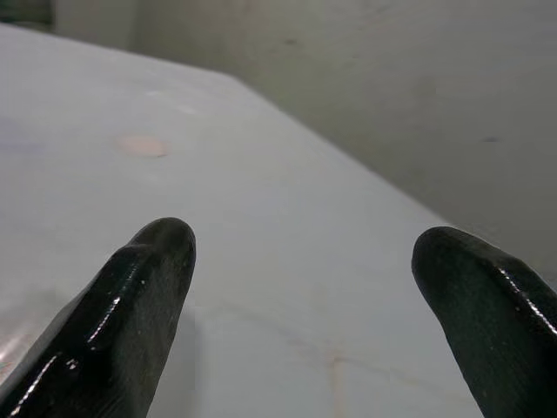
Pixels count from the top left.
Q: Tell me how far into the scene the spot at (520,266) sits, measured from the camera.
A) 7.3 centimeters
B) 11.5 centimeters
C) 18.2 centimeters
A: A)
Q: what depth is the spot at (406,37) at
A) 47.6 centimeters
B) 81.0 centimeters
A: B)
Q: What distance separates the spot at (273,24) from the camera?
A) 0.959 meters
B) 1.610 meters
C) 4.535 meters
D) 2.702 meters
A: A)
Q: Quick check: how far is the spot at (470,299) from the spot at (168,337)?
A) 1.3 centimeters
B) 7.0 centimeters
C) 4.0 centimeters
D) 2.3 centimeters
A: B)
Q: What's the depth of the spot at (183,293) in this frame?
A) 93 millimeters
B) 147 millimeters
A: A)
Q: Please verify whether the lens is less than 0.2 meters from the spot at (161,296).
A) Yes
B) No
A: A)
